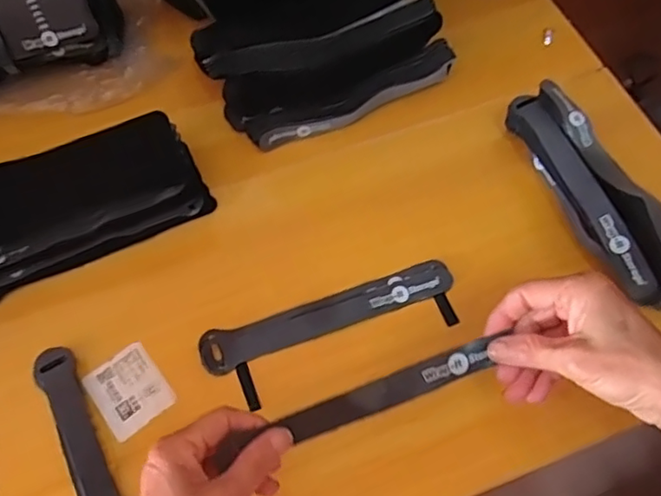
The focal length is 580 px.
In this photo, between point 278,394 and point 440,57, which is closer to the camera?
point 278,394

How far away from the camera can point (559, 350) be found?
329mm

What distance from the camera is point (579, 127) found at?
1.532 ft

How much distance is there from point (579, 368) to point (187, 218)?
1.050 ft

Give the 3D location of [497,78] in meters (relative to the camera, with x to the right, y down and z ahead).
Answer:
(0.161, -0.163, 0.557)

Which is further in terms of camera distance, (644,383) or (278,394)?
(278,394)

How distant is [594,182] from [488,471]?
250 millimetres

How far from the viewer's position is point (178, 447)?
12.38 inches

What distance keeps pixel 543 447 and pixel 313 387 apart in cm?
20.0

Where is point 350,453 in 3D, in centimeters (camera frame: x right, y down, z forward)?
(1.7, 17.3, 48.9)

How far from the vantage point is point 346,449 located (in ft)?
1.603

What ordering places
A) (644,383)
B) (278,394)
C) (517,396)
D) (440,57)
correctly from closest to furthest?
(644,383) → (517,396) → (278,394) → (440,57)

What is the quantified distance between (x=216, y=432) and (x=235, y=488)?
3.6cm

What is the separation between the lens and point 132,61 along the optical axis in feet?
1.838

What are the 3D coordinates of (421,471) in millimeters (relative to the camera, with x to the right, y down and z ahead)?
(77, 189, 490)

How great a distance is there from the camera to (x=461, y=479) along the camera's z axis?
1.593 ft

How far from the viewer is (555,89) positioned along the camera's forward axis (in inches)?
18.74

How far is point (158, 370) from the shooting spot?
1.410 ft

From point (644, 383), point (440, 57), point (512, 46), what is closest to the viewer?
point (644, 383)

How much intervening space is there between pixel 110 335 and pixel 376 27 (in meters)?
0.339

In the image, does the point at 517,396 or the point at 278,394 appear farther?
the point at 278,394

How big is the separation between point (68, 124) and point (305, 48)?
22.3 centimetres

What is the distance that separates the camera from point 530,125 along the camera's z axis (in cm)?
48.1
